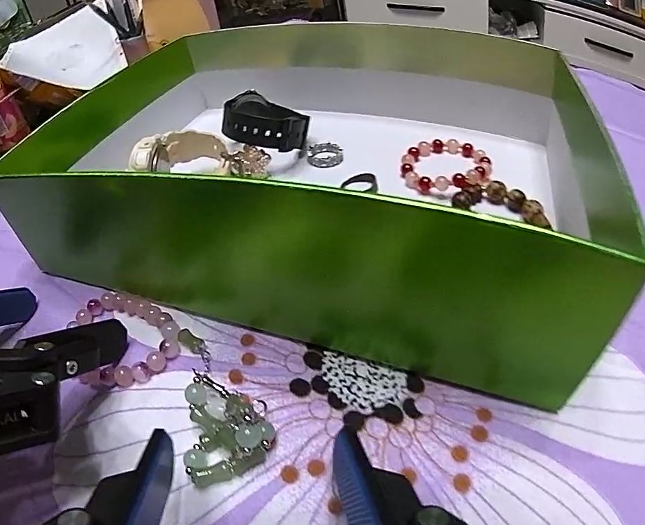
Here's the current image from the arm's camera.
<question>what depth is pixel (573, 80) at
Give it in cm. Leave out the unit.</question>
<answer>18</answer>
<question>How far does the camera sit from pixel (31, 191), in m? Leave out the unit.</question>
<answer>0.16</answer>
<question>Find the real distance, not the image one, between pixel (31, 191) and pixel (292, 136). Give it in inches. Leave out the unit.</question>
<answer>6</answer>
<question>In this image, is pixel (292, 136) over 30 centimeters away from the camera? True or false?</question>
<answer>false</answer>
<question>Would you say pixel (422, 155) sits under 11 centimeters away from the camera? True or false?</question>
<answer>false</answer>
